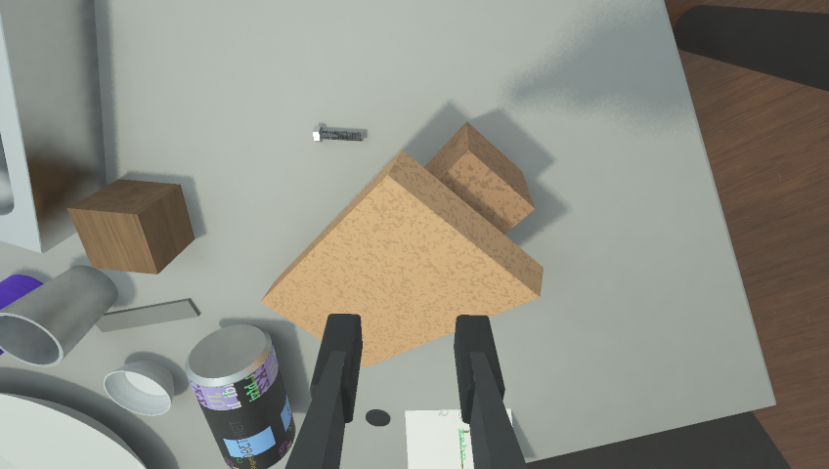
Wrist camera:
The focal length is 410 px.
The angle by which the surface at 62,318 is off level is 85 degrees.
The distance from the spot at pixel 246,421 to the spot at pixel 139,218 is 18.0 cm.
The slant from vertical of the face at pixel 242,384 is 50 degrees.
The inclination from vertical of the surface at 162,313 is 90 degrees.
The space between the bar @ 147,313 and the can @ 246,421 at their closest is 2.0 cm.
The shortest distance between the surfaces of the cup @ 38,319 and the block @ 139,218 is 5.7 cm.
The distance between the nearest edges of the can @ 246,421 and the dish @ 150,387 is 5.2 cm.
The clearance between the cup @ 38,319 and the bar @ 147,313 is 0.7 cm.
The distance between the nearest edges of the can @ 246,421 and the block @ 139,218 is 8.3 cm.
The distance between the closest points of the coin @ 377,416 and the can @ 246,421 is 6.7 cm.
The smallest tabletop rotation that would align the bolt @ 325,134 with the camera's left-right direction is 2 degrees.
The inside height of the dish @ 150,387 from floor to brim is 1.7 cm.
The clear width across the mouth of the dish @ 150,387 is 6.1 cm.
